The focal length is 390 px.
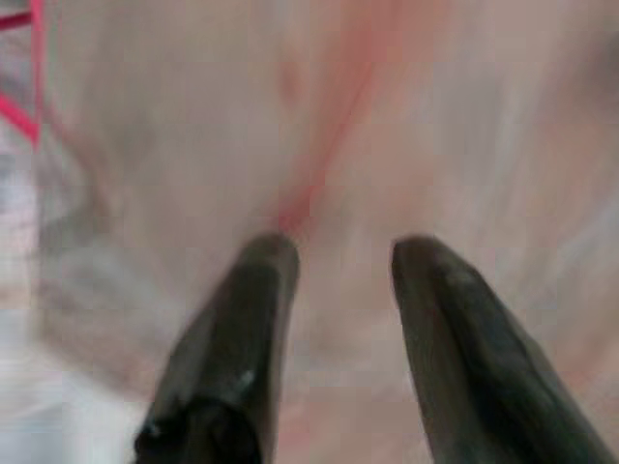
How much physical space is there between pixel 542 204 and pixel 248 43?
0.406 ft

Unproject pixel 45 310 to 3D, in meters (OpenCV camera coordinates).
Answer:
(-0.261, 0.085, 0.388)

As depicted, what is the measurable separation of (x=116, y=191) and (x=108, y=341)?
0.725ft

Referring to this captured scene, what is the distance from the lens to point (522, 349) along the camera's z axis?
60 mm

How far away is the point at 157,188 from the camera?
21.4 cm

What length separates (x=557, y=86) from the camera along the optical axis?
0.390 ft

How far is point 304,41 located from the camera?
0.450 feet

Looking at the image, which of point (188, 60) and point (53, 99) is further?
point (53, 99)

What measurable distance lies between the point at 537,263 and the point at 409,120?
3.17 inches

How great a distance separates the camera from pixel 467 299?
0.217 ft

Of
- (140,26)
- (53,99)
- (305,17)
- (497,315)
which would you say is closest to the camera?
(497,315)

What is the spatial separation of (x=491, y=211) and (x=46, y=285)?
14.41 inches

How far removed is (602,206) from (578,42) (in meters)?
0.059

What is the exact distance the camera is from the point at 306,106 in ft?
0.502

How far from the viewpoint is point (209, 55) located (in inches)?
6.03

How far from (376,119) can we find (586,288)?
11.1 cm

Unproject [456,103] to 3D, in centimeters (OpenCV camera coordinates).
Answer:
(5.0, -4.1, 13.2)

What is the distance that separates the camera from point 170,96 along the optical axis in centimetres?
17.2

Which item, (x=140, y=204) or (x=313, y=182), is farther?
(x=140, y=204)

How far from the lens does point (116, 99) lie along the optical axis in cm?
18.4

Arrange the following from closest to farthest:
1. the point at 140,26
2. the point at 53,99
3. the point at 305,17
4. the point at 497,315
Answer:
the point at 497,315, the point at 305,17, the point at 140,26, the point at 53,99

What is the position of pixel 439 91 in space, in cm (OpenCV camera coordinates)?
(4.4, -4.5, 13.2)

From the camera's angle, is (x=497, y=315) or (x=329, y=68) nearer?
(x=497, y=315)
